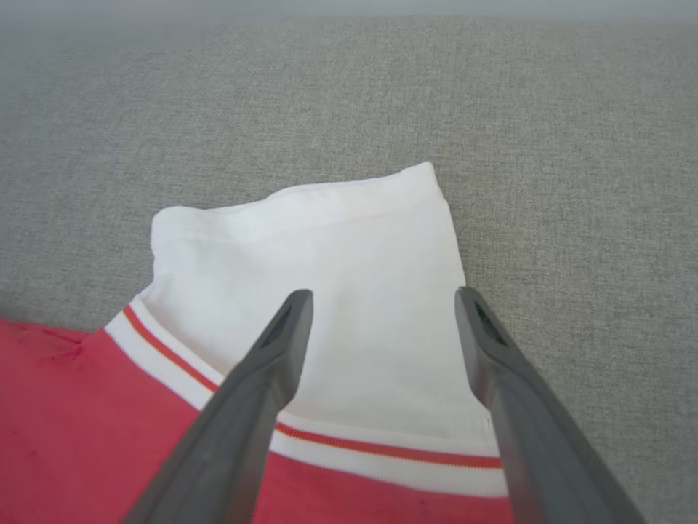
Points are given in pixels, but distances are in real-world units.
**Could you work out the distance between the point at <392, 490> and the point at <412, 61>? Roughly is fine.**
20 cm.

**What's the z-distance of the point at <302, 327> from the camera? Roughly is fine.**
10 cm.

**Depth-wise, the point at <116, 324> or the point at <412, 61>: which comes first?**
The point at <116, 324>.

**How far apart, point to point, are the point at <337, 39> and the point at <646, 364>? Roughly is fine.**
23 cm.

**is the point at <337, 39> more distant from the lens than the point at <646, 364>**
Yes.

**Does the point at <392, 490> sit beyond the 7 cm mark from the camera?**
Yes.

